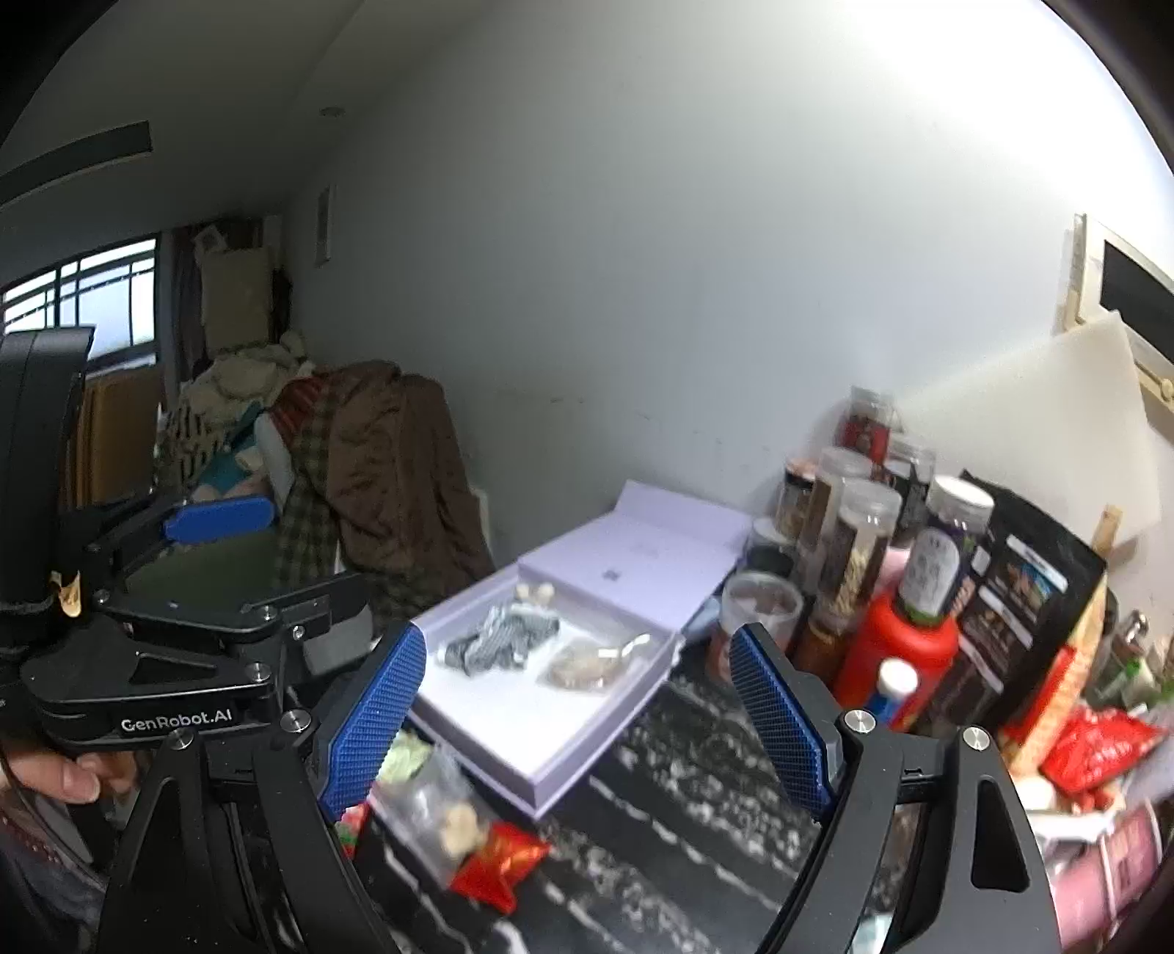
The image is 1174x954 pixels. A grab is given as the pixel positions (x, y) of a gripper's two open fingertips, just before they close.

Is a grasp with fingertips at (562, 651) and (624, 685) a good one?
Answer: Yes

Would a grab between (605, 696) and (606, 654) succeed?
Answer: Yes

